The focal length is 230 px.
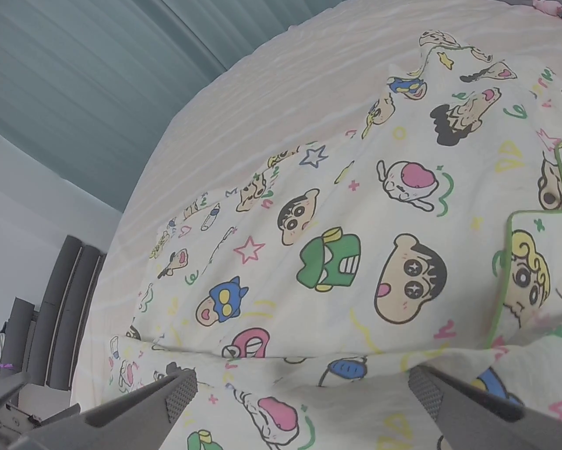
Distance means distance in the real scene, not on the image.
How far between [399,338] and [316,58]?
0.518 m

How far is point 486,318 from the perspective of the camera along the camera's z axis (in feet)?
0.250

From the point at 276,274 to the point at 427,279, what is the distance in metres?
0.104

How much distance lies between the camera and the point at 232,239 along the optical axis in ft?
0.722

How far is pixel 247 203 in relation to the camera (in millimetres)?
246

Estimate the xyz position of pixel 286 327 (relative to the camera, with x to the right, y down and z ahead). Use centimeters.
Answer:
(0.3, 6.9, 14.3)

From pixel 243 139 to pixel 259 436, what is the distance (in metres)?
0.383

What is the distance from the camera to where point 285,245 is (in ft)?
0.618

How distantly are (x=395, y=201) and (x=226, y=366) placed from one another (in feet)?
0.539

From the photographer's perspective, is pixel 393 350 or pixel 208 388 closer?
pixel 393 350

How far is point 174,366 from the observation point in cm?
15.7

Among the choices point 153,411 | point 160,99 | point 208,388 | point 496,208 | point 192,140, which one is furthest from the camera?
point 160,99

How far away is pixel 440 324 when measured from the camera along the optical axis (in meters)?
0.091

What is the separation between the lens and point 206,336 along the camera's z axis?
0.179 meters

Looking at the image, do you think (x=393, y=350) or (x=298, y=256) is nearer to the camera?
(x=393, y=350)

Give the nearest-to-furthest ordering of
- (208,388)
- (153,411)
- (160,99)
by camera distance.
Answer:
(153,411) < (208,388) < (160,99)

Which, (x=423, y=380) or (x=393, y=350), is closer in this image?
(x=423, y=380)

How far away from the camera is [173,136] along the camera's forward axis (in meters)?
0.821

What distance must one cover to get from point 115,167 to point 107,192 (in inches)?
13.54

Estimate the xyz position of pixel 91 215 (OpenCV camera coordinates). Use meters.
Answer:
(-1.751, -0.146, 1.767)

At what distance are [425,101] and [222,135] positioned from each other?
38.2cm

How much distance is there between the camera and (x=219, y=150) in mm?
410

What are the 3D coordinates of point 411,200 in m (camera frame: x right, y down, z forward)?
(0.088, -0.019, 0.140)
